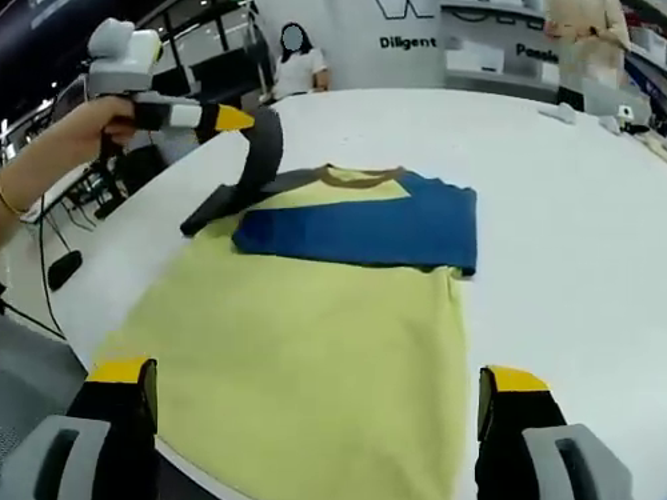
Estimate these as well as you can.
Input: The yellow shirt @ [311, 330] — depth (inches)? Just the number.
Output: 9.2
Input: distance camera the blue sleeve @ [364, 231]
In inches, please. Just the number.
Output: 12.4
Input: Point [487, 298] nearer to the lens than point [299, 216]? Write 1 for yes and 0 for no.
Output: 1
